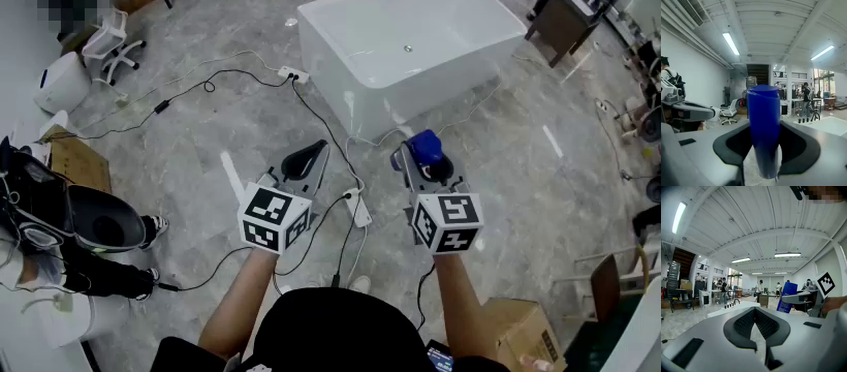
The distance from the camera to the point at 706,52 is 240 cm.
The distance from the point at 722,112 to the point at 783,94 is 292 cm.
The straight-line distance between the point at 781,23 and the point at 703,103 is 373 cm.
